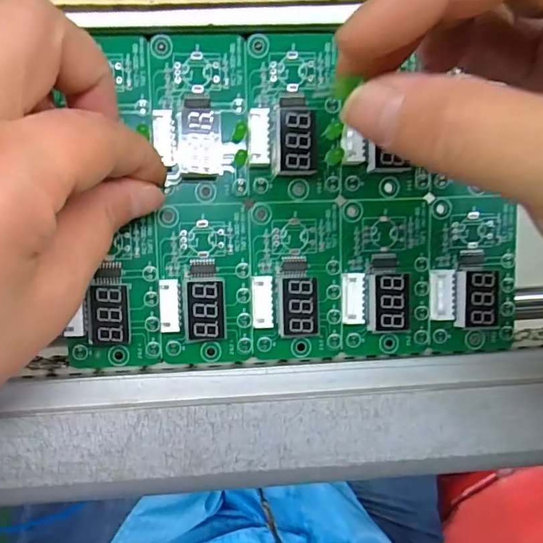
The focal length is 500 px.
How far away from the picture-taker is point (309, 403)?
19.3 centimetres

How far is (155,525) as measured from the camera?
32.6 cm

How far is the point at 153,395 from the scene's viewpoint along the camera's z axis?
0.184 m

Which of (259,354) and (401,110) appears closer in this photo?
(401,110)

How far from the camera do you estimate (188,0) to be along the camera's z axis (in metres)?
0.187

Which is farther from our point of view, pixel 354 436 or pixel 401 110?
pixel 354 436

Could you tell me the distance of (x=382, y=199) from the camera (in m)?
0.214

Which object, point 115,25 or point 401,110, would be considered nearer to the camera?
point 401,110

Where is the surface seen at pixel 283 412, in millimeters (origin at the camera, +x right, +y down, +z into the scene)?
(4, 55, 191)

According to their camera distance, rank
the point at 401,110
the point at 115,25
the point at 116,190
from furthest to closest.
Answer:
the point at 115,25
the point at 116,190
the point at 401,110

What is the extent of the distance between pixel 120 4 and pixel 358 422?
178 mm

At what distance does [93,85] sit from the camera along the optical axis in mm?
151

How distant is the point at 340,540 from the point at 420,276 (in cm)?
20.0

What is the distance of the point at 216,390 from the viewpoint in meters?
0.191

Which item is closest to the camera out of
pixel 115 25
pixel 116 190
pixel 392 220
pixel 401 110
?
pixel 401 110

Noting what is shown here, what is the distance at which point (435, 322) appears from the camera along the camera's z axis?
21.9 centimetres

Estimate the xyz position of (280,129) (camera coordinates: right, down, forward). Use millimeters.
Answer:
(2, -52, 197)

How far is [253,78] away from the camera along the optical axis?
20.2 centimetres

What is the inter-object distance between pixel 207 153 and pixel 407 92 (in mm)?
82

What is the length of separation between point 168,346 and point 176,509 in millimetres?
202

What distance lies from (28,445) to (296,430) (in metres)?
0.103

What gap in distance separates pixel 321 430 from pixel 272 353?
0.116 feet

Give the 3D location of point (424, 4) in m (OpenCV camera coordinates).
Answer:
(0.031, -0.055, 0.119)
